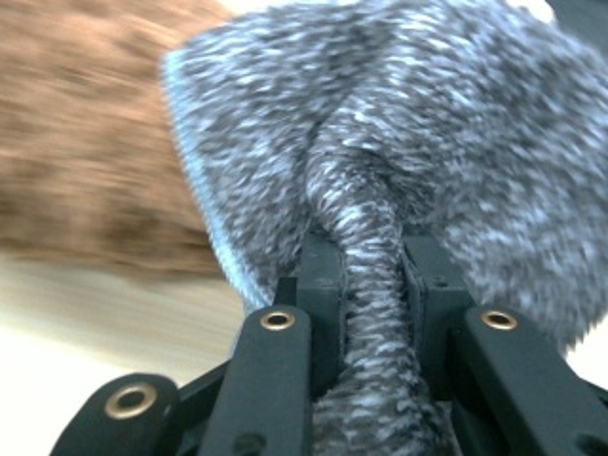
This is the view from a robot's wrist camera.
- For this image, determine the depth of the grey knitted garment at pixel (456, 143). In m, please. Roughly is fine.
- Roughly 0.09 meters from the viewpoint.
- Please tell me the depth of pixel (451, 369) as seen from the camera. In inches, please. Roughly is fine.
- About 3 inches from the camera.
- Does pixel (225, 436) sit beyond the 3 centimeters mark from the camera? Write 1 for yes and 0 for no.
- 1
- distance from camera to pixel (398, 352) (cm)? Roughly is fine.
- It's roughly 7 centimeters from the lens.
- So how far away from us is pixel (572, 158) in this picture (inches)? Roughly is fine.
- Roughly 3 inches from the viewpoint.
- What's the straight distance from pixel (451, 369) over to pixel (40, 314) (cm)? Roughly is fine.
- Around 19 centimeters.
